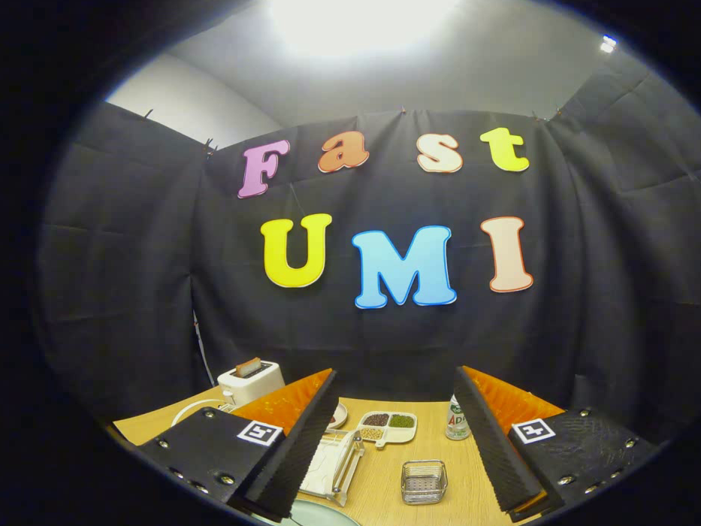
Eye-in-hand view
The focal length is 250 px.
does the white toaster @ (x=252, y=379) sit closer to the lens than the wooden table @ (x=431, y=446) does Answer: No
Next, the distance between the wooden table @ (x=431, y=446) and the spot at (x=566, y=298). (Unit: inches) Digits only. Answer: 28.0
Work out how far the drink can @ (x=455, y=420) is from the camera's viewpoint. (Unit: inches) Digits only. Answer: 15.8
The spot at (x=263, y=181) is less than 20 in from camera, true? Answer: No
Quick one: depth of the spot at (x=578, y=321) (inches)? Digits only. Answer: 22.2
Say how far the white toaster @ (x=252, y=379) is from the drink can @ (x=455, y=420). (Unit: inches) Digits only. Answer: 21.2
Determine whether the spot at (x=566, y=298) or the spot at (x=300, y=151) is closer to the camera. Answer: spot at (x=566, y=298)
